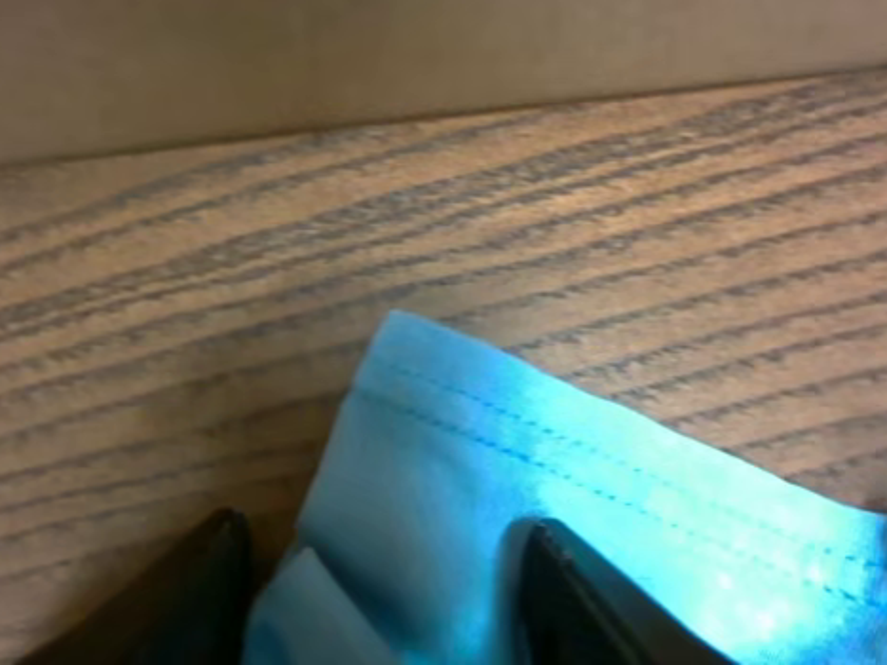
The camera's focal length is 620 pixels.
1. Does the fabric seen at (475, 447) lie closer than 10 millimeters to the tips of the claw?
no
